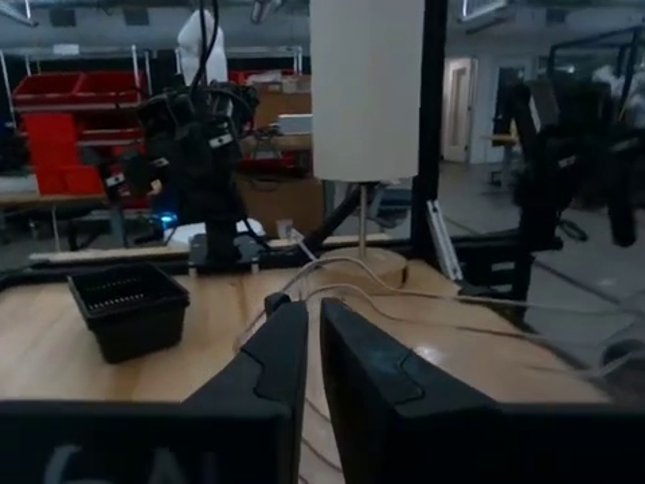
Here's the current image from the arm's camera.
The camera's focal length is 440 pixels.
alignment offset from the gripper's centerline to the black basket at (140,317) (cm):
left: 16.7, down: 18.5
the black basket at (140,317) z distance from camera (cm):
48.4
